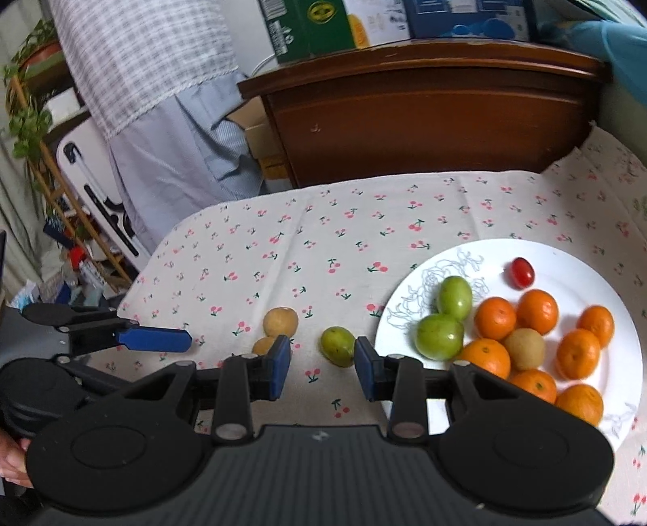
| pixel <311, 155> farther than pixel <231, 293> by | 12.9 centimeters. |
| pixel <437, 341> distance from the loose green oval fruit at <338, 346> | 6.5 centimeters. |
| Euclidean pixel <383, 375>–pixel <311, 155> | 38.5 centimeters. |
